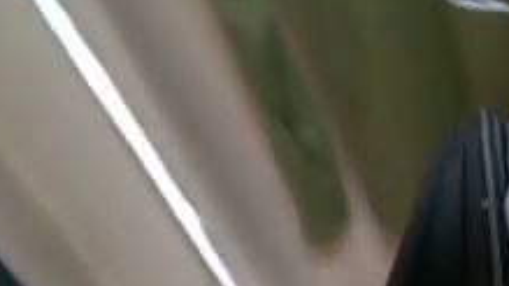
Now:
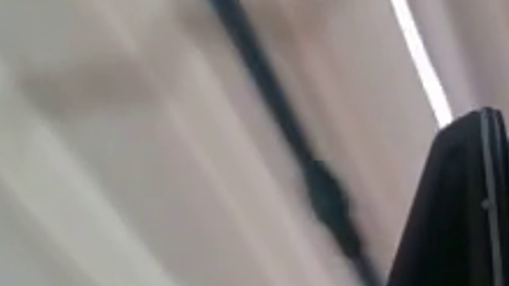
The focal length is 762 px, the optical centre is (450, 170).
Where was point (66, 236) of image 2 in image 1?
out of view
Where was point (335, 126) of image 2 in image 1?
out of view
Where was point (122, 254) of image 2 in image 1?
out of view
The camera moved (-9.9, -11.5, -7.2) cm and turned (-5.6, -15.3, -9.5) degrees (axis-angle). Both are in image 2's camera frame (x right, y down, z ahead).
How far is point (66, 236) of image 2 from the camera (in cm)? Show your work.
In image 1: out of view, so can't triangulate
Estimated depth ≈ 87.3 cm
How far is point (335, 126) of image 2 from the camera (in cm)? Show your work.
In image 1: out of view, so can't triangulate
Estimated depth ≈ 90.5 cm
